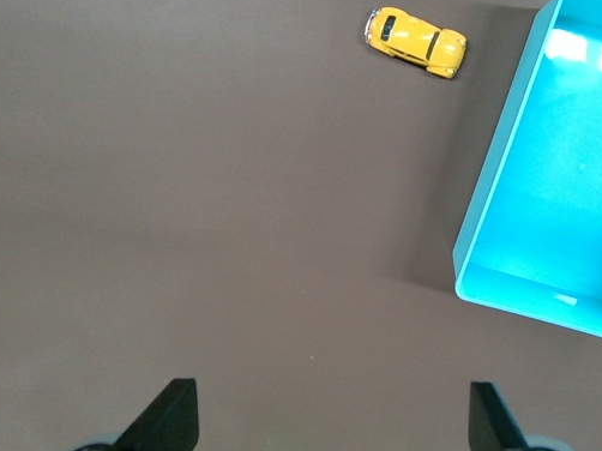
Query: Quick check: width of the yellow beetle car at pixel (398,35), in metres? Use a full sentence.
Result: For the yellow beetle car at pixel (398,35), the width is 0.044 metres.
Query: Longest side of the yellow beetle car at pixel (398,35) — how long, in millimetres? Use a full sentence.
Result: The estimated length of the yellow beetle car at pixel (398,35) is 111 millimetres.
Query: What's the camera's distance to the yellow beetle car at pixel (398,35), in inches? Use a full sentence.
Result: The yellow beetle car at pixel (398,35) is at a depth of 19.5 inches.
